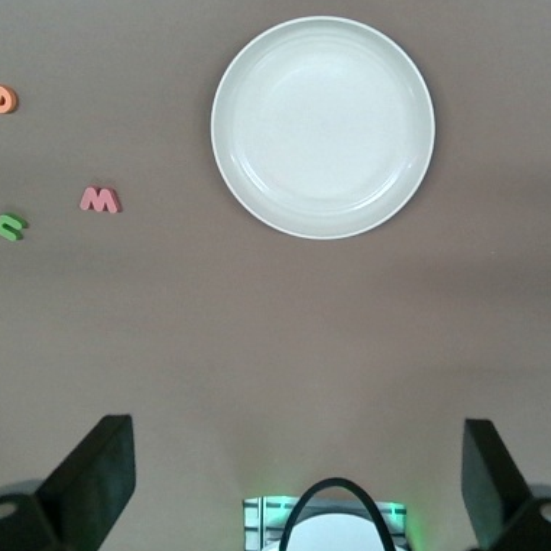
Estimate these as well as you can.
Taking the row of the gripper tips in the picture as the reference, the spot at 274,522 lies below it.
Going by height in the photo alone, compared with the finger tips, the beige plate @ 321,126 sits higher.
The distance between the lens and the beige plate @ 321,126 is 20.3 in.
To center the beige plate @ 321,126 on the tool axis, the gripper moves 0.1 in left and 4.4 in up.
